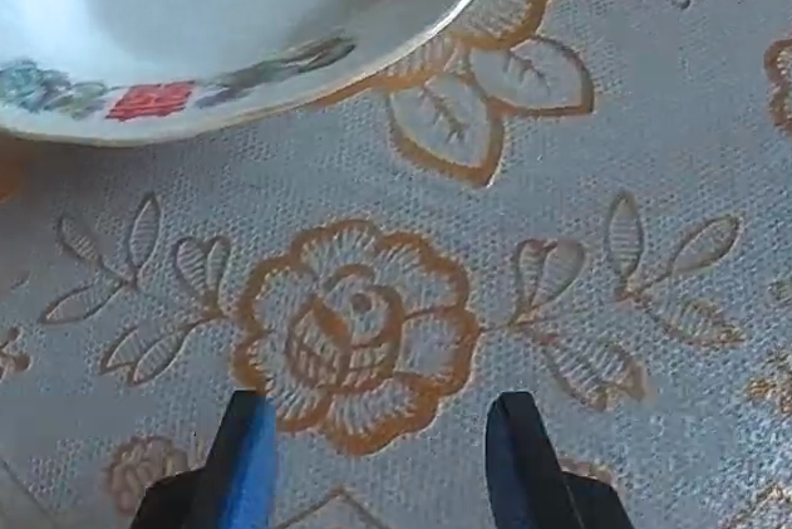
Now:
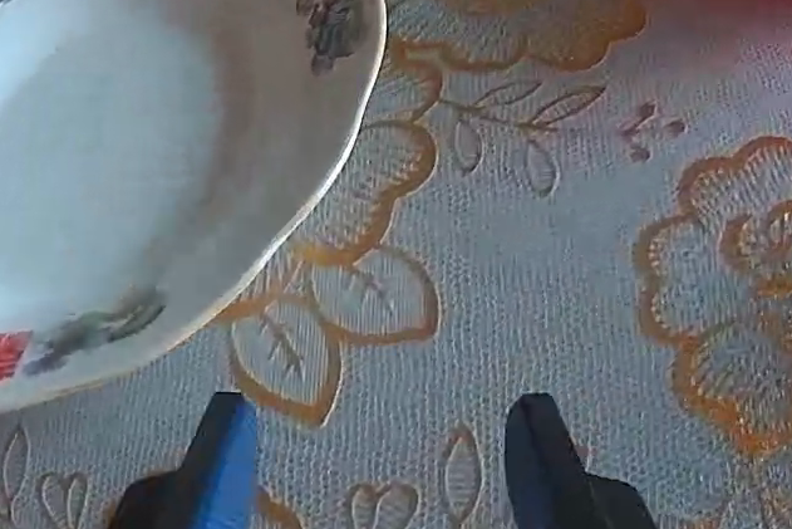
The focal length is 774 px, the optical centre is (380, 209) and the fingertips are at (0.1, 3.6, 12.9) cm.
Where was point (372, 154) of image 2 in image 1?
out of view
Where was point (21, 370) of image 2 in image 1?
[193, 104]
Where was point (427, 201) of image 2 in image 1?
[576, 4]
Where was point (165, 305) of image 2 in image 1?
[354, 46]
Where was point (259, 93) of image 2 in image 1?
out of view
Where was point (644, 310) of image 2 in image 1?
[777, 108]
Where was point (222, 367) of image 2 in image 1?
[382, 133]
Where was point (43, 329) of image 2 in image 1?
[208, 77]
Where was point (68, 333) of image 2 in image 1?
[239, 77]
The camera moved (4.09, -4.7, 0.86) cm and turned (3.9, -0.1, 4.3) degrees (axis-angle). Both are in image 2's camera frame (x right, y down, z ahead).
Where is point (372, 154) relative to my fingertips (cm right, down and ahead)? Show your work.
In image 1: out of view, so can't triangulate
Depth ≈ 22.2 cm
Right of the camera = (x - centre x) × depth / focal length = (372 - 380) × 22.2 / 774 = -0.2 cm
Down from the camera = (y - centre y) × depth / focal length = (154 - 209) × 22.2 / 774 = -1.6 cm
Offset = (right, down, depth) - fingertips = (-0.2, -1.6, 22.2) - (0.1, 3.6, 12.9) = (-0.3, -5.2, 9.3) cm
Between the fingers? no
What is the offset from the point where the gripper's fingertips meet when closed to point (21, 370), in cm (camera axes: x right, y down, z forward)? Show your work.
In image 1: (193, 104)
Lens distortion: too large to triangulate
Depth ≈ 16.8 cm
Right of the camera ≈ -8.6 cm
Down from the camera ≈ 3.8 cm
Offset = (right, down, depth) - fingertips = (-8.6, 3.8, 16.8) - (0.1, 3.6, 12.9) = (-8.7, 0.2, 3.9) cm
Between the fingers? no
